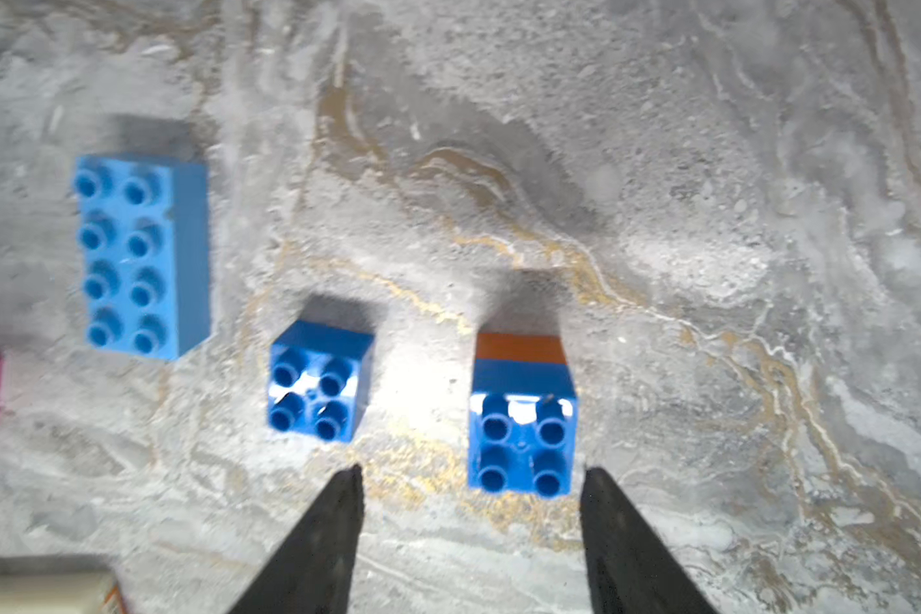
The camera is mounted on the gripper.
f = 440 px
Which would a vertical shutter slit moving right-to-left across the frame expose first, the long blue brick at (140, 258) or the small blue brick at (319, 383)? The small blue brick.
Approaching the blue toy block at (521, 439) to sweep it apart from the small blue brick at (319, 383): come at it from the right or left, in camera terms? Left.
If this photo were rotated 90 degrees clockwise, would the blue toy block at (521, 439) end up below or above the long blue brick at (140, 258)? Below.
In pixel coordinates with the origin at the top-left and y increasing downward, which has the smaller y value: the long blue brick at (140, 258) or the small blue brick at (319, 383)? The long blue brick.
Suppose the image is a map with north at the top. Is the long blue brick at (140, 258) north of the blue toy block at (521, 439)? Yes.
